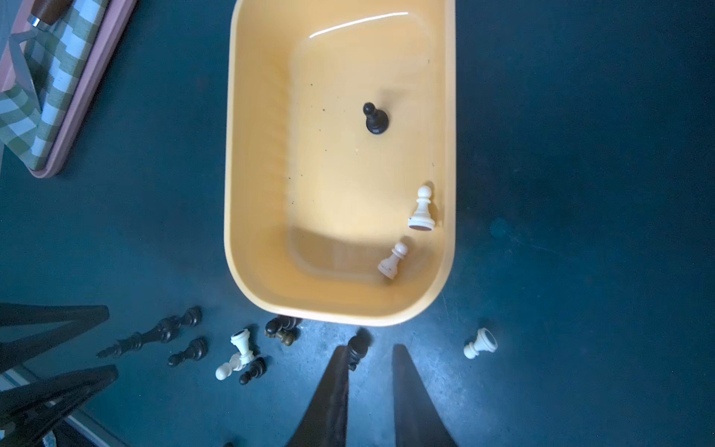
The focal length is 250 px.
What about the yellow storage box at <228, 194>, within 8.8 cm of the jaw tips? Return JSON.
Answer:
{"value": false}
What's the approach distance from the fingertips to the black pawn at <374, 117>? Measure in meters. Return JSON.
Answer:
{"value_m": 0.158}
